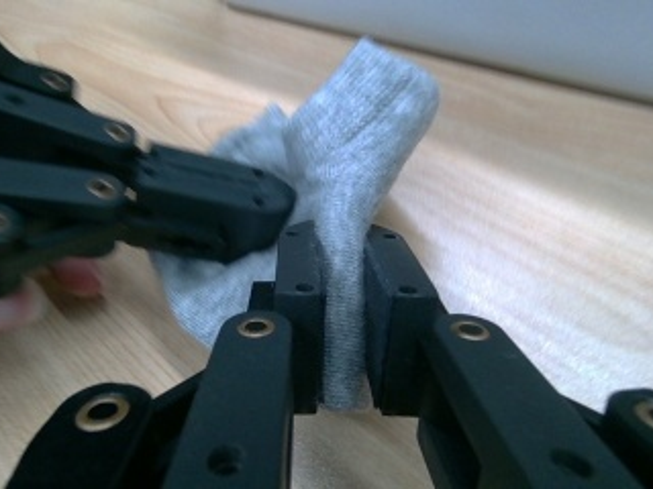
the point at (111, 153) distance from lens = 95 mm
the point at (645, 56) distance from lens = 133 mm
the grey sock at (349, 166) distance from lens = 91 mm
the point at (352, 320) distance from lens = 86 mm
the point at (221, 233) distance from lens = 101 mm
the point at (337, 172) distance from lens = 91 mm
